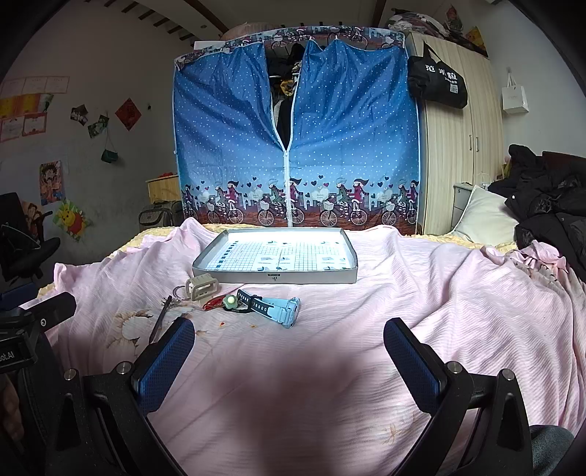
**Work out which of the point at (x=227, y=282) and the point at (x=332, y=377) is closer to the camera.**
the point at (x=332, y=377)

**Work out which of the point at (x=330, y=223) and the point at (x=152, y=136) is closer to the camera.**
the point at (x=330, y=223)

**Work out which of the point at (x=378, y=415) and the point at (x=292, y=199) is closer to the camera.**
the point at (x=378, y=415)

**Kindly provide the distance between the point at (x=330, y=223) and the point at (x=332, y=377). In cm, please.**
about 110.4 cm

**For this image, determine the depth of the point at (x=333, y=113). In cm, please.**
about 104.9 cm

